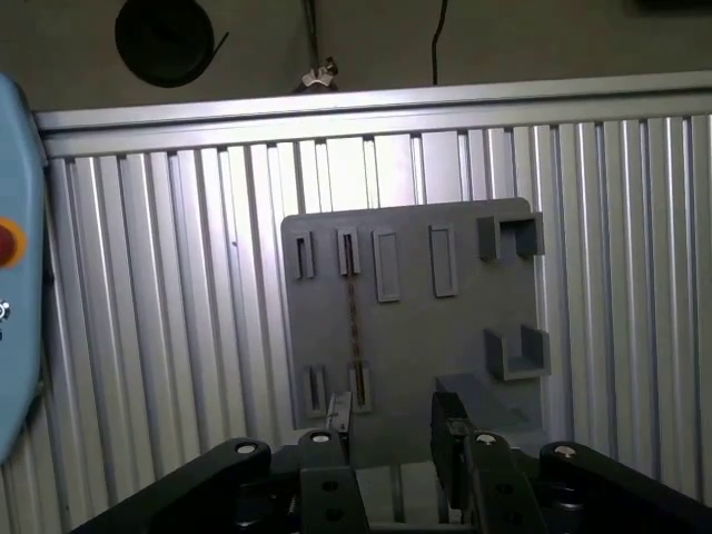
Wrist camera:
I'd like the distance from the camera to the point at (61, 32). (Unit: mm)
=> About 1081 millimeters
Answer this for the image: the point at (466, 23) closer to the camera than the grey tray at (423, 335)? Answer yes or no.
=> No
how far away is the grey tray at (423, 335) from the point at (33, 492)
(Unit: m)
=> About 0.345 meters
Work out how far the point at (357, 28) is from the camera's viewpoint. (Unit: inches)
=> About 44.3 inches
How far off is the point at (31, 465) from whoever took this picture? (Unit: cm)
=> About 35.6 centimeters
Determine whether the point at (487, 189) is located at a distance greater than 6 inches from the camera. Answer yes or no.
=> Yes
